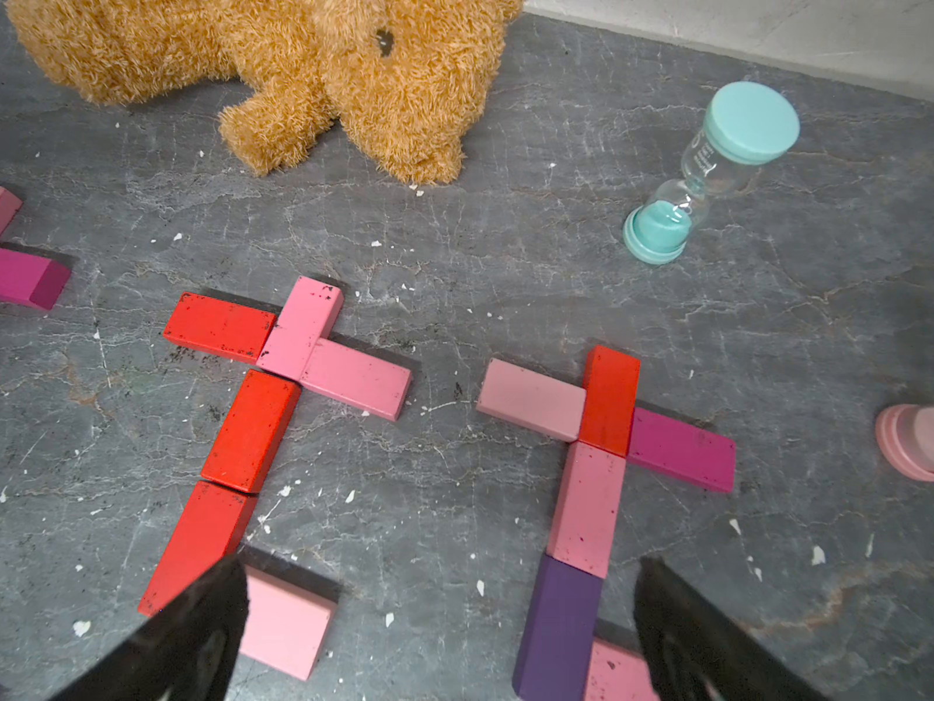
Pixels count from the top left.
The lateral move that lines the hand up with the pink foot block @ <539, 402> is 53 millimeters right.
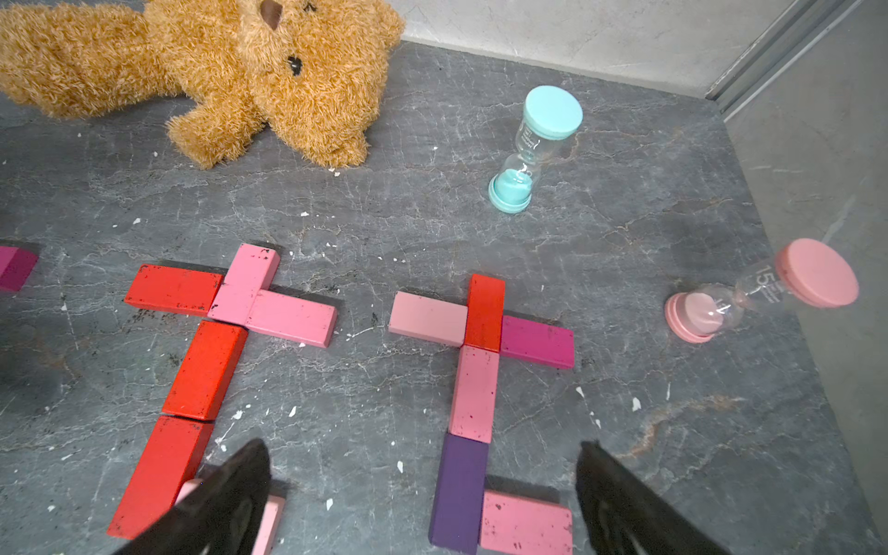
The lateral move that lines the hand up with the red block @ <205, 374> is 155 millimeters left.
